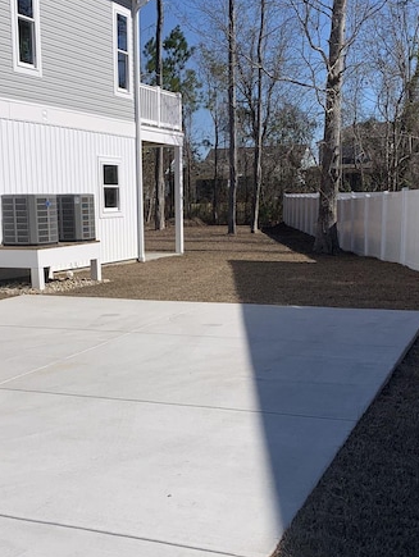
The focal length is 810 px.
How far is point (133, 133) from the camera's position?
59.6 feet

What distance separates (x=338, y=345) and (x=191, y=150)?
38.0 m

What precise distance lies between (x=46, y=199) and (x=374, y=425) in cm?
889

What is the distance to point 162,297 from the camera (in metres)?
11.5

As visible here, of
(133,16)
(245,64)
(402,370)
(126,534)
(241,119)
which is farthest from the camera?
(241,119)

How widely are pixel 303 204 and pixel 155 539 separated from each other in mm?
28350

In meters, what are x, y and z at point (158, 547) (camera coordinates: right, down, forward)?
(-0.21, 1.11, 3.25)

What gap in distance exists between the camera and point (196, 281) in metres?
13.8

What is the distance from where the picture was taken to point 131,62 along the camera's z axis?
59.2 ft

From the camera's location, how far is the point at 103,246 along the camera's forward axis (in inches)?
648

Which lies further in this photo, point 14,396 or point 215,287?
point 215,287

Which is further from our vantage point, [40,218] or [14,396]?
[40,218]

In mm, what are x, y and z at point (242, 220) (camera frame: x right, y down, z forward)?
(1576, -2718, 39212)

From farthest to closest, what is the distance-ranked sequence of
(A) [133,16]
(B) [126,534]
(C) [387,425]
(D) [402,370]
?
(A) [133,16], (D) [402,370], (C) [387,425], (B) [126,534]

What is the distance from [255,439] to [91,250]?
9.64 m

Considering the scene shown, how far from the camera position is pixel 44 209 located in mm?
12750

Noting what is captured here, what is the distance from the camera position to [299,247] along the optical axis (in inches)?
883

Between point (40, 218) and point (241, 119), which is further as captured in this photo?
point (241, 119)

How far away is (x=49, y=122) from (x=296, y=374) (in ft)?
31.9

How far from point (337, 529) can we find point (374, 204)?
50.4 ft

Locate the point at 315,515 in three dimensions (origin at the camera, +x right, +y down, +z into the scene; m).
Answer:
(0.48, 1.07, 3.59)

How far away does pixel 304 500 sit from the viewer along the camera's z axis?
3.78m

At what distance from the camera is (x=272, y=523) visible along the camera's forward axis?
11.5 ft
